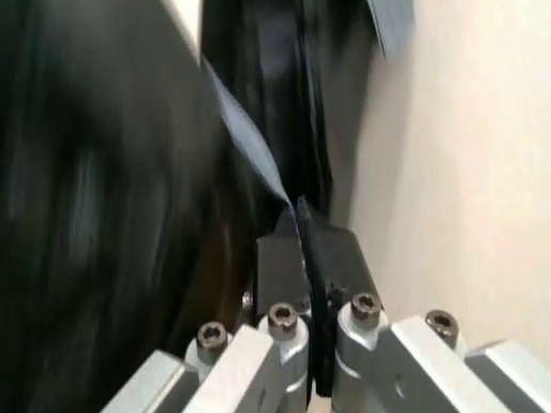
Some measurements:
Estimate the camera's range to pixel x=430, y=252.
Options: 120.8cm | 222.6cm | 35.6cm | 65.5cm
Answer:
35.6cm
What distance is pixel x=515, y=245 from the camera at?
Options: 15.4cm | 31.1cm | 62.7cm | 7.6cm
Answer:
31.1cm
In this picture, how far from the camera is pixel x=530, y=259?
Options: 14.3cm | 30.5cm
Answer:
30.5cm
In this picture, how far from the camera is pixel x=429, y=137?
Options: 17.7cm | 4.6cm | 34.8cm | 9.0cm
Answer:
34.8cm
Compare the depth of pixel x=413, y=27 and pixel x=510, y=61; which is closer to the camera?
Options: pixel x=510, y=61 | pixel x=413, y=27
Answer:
pixel x=510, y=61
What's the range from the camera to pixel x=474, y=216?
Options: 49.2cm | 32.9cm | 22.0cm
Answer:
32.9cm
